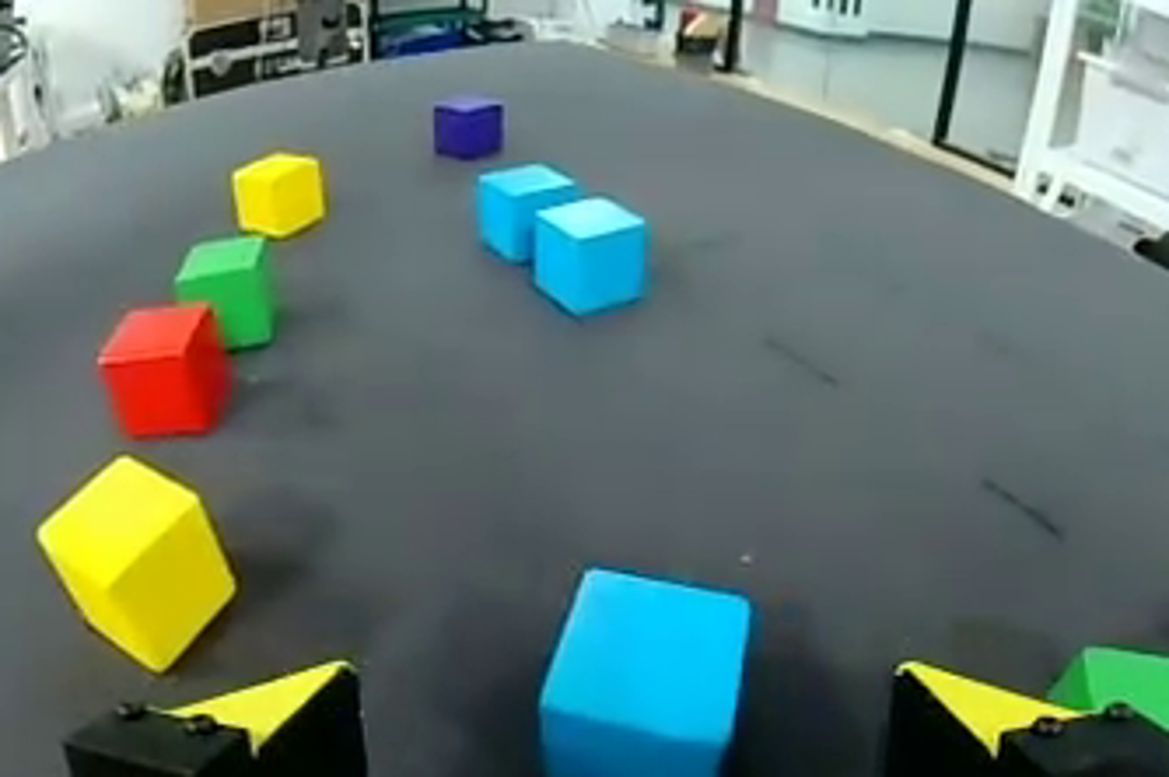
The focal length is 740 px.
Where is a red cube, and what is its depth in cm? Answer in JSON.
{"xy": [166, 369], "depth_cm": 17.7}
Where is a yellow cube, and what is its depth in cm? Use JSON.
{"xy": [127, 544], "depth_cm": 11.9}
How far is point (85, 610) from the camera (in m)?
0.128
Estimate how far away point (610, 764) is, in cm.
11.2
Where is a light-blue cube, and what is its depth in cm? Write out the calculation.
Location: (642, 687)
Opposite edges: (549, 671), (738, 709)
Size in the image = sqrt((738 - 549)**2 + (709 - 671)**2) = 193 px
True size ~ 3.0 cm
Depth = focal length * true size / size in the image = 740 * 3.0 / 193 = 11.5 cm
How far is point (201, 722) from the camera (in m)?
0.068
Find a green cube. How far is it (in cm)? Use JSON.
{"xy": [222, 274], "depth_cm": 21.3}
